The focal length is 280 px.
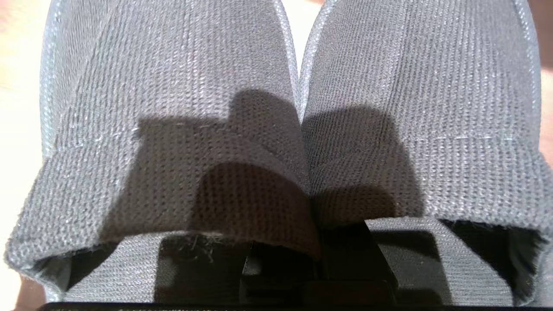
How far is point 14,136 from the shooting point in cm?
54.3

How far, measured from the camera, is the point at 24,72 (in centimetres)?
54.5

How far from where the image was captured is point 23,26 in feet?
1.793

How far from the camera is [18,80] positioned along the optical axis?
545 millimetres

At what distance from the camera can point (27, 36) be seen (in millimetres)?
546
